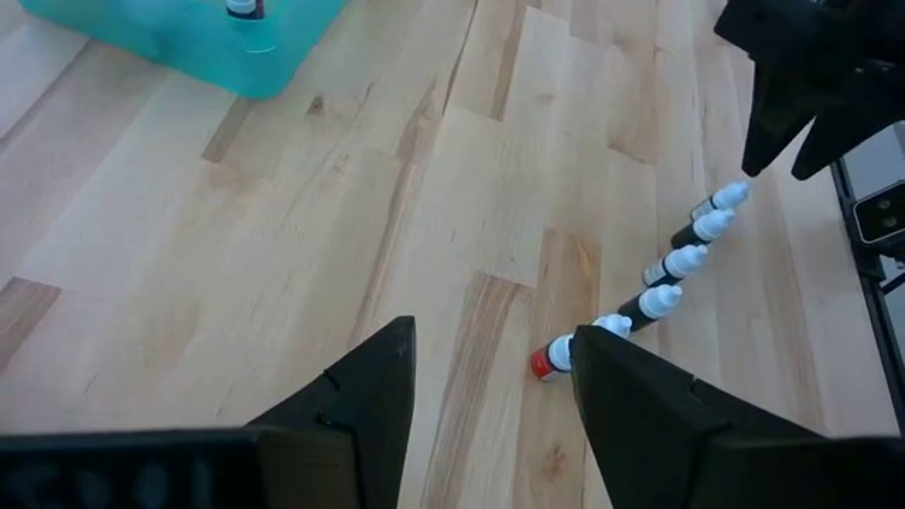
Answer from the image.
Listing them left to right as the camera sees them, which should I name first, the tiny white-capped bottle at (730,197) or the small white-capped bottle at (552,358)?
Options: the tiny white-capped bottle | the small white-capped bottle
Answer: the small white-capped bottle
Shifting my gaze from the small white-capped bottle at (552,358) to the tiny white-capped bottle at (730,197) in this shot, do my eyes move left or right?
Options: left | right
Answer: right
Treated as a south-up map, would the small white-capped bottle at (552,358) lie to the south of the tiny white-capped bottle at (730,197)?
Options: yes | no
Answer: no
